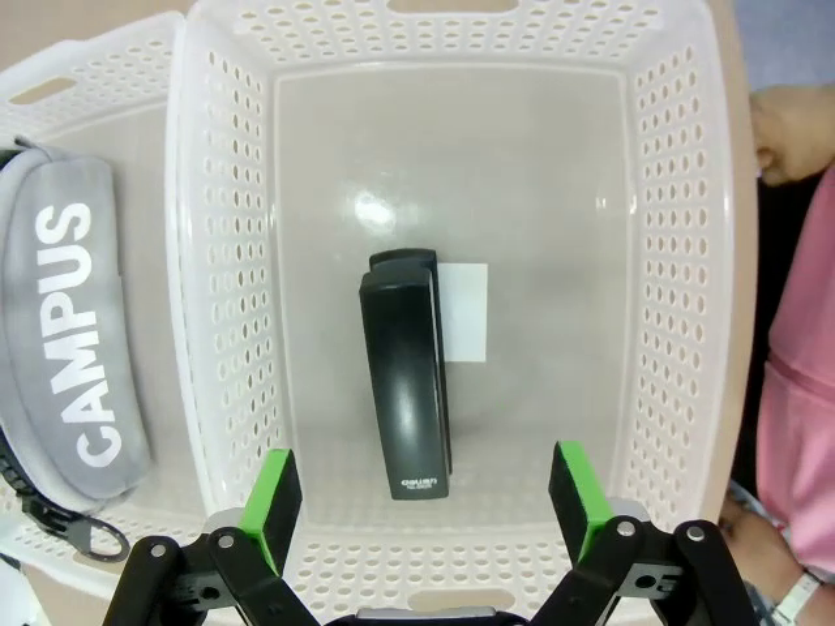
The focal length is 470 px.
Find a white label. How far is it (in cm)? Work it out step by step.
Location: (466, 314)
Opposite edges: (463, 264), (463, 361)
Size in the image = 361 - 264 = 97 px
True size ≈ 5.0 cm
Depth = focal length × true size / size in the image = 470 × 5.0 / 97 = 24.2 cm
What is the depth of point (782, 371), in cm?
29.0
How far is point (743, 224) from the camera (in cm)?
22.2
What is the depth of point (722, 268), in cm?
15.8
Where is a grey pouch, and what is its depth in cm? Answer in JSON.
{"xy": [71, 352], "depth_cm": 21.0}
